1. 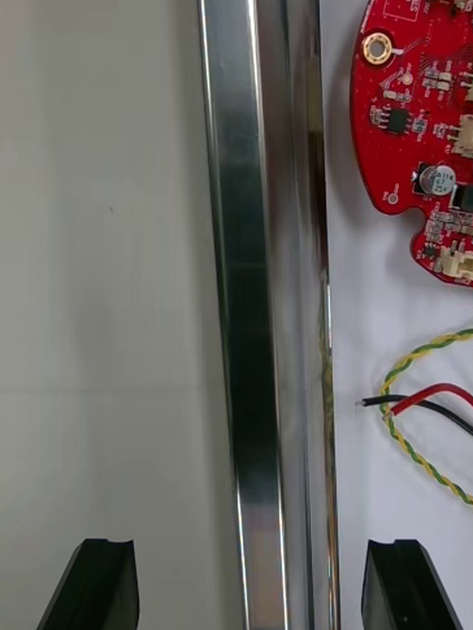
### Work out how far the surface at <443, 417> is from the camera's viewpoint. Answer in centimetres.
13.6 cm.

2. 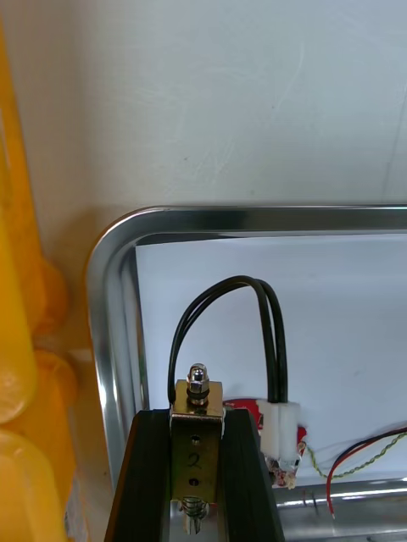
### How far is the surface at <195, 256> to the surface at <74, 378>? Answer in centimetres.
11.2 cm.

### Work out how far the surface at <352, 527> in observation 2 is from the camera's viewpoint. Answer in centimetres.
24.8 cm.

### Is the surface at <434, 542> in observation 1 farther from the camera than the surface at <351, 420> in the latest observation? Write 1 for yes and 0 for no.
0

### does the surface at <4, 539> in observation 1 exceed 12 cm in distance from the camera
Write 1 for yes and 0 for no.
1

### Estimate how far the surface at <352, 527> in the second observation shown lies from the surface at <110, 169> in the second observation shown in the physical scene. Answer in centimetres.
30.5 cm.

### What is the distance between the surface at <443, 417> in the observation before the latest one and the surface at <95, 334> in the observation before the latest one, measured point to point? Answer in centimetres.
9.7 cm.

